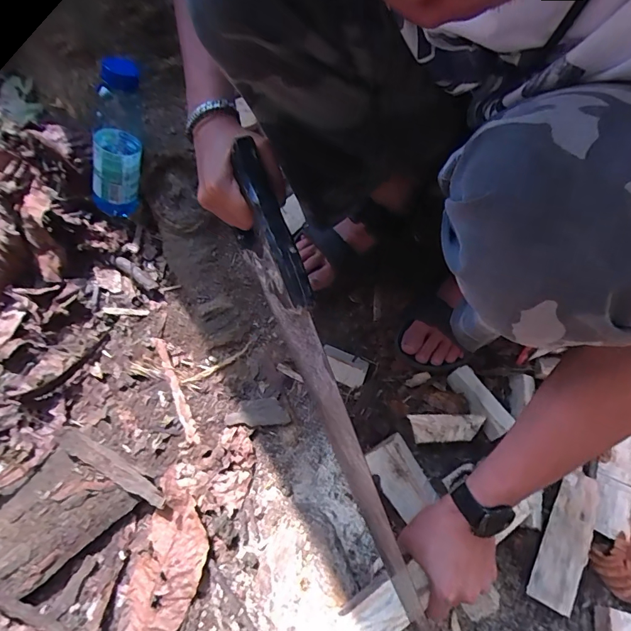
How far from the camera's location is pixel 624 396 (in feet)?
1.048

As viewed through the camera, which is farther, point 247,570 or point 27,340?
point 27,340

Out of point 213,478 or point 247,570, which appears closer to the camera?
point 247,570

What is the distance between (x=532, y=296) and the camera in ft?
0.684

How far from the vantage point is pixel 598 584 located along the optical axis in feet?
1.616

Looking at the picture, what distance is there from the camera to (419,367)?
58.4 cm

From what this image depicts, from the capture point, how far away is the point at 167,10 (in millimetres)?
592

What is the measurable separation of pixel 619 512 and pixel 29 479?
73.6cm

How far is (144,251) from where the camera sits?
24.46 inches

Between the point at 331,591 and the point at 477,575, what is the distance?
5.86 inches

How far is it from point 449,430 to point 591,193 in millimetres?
414

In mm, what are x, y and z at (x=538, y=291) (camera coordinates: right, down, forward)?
(110, -12, 205)

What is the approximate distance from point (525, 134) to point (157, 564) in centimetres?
54.9

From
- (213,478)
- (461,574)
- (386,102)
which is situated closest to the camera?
(386,102)

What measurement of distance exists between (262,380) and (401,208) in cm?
31.0

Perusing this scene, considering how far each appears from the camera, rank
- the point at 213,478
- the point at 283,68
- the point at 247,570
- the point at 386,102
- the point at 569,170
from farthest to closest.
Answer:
1. the point at 213,478
2. the point at 247,570
3. the point at 386,102
4. the point at 283,68
5. the point at 569,170

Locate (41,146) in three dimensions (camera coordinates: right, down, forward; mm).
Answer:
(-421, -260, 635)

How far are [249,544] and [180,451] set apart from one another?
0.471ft

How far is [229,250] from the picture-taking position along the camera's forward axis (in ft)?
1.999

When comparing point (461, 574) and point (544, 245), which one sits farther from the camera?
point (461, 574)

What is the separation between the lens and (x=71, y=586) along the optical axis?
49.7 centimetres

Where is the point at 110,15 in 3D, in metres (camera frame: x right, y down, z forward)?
(-0.281, -0.412, 0.569)

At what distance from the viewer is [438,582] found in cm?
41.3
